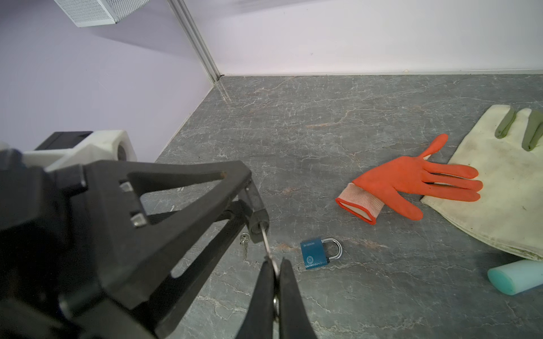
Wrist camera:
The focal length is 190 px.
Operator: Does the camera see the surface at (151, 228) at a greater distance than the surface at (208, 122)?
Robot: no
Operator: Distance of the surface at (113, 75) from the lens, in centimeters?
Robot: 48.3
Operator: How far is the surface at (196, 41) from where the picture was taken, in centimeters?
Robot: 65.8
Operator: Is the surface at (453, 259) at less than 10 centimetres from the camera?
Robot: no
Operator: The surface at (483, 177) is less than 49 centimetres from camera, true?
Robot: yes
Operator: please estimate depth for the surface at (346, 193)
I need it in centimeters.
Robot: 33.0
